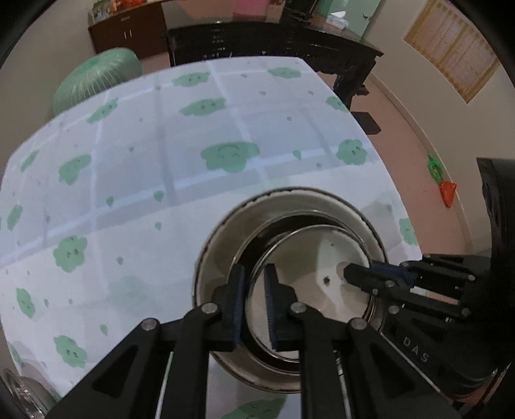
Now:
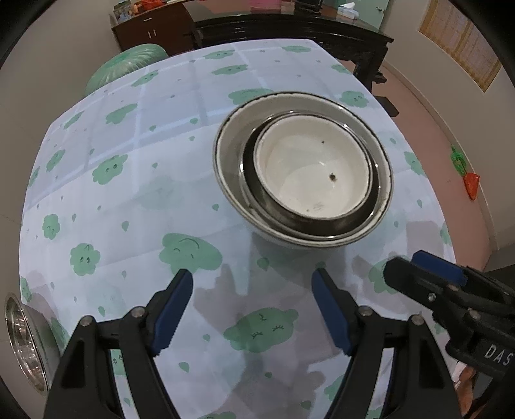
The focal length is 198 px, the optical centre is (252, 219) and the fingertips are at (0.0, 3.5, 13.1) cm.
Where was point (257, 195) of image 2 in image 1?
[249, 348]
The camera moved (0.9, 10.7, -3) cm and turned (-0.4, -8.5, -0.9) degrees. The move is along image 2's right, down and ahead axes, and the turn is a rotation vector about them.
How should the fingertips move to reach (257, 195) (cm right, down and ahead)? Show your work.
In image 1: (249, 348)
Lens distortion: too large to triangulate
Estimated depth ≈ 14.4 cm
Right of the camera = (x − centre x) × depth / focal length = (257 − 252) × 14.4 / 198 = 0.4 cm
Down from the camera = (y − centre y) × depth / focal length = (195 − 219) × 14.4 / 198 = -1.7 cm
From the fingertips = (right, down, depth) − fingertips = (0.4, -1.7, 14.4) − (0.0, 3.5, 13.1) = (0.4, -5.2, 1.3) cm
Between the fingers? no
